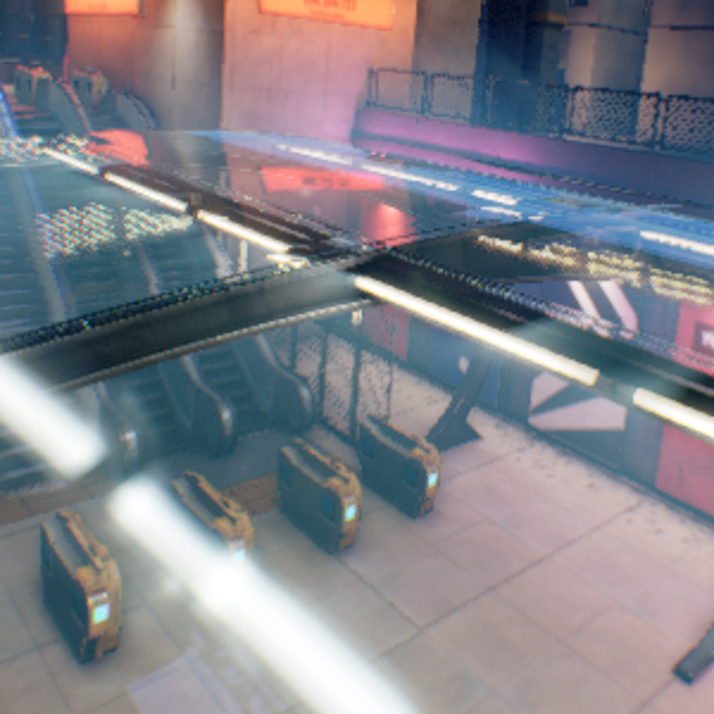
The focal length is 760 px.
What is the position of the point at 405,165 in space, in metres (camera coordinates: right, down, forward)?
(0.69, -2.73, 10.49)

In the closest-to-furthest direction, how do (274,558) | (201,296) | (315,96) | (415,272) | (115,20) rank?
(201,296) → (415,272) → (274,558) → (315,96) → (115,20)

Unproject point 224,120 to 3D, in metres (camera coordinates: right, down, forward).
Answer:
(-3.50, -6.37, 20.13)

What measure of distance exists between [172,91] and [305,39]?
4386mm

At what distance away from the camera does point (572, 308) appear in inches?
668

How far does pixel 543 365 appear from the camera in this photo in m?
4.42

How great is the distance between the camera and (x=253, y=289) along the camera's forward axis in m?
5.04

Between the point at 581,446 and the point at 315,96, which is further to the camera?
the point at 315,96

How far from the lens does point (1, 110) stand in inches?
806

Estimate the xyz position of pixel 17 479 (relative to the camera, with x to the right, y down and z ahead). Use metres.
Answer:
(-6.26, 2.08, 16.23)

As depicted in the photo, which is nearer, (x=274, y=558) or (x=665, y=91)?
(x=274, y=558)

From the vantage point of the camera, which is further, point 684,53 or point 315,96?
point 684,53

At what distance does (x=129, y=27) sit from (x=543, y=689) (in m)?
22.0

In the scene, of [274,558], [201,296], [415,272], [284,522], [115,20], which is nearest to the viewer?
[201,296]

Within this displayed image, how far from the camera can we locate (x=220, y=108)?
20.1m

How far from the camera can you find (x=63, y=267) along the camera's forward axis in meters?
18.4

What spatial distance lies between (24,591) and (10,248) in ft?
28.5

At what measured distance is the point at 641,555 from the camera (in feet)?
47.5

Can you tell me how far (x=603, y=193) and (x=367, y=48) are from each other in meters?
13.2

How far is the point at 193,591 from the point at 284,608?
1490 mm

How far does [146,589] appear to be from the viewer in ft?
44.5

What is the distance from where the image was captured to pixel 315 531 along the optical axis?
14768 mm

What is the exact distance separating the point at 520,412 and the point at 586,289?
157 inches
